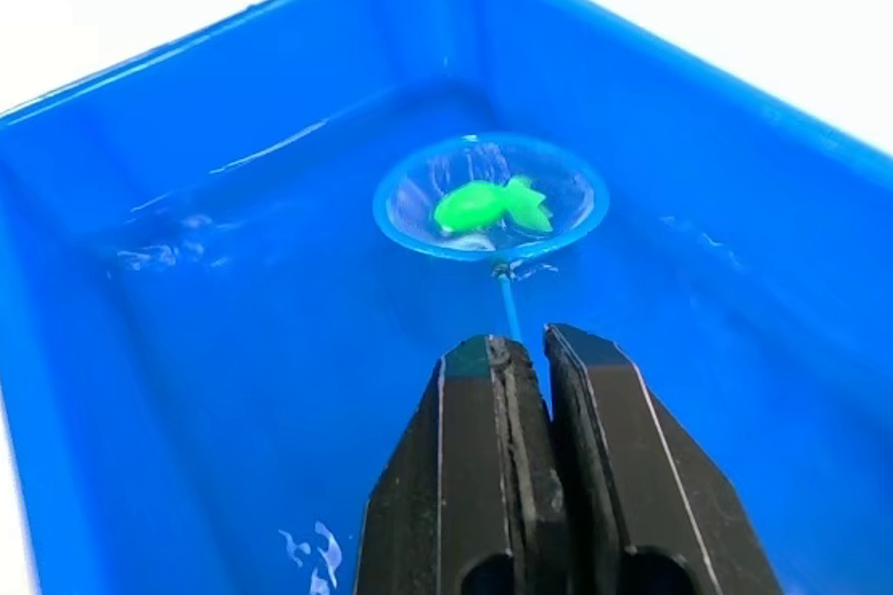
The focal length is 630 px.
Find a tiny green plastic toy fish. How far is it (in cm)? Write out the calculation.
Pixel: (472, 208)
Edge pixels: (438, 204), (541, 204)
Size in the image = 541 - 438 = 103 px
True size ≈ 3.3 cm
Distance from the camera = focal length * true size / size in the image = 630 * 3.3 / 103 = 20.2 cm
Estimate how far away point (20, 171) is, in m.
0.216
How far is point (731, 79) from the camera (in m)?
0.156
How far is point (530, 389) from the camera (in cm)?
7.4
